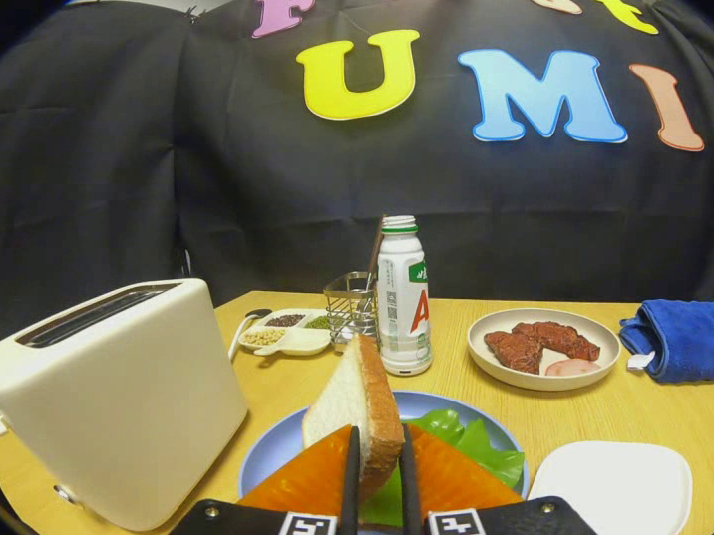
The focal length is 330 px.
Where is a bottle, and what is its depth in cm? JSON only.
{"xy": [403, 298], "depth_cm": 36.0}
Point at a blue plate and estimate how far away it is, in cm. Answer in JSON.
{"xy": [270, 457], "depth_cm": 21.3}
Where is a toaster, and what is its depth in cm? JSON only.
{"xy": [126, 398], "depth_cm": 14.3}
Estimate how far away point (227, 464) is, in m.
0.22
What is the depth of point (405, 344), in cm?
38.0
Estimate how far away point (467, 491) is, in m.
0.08
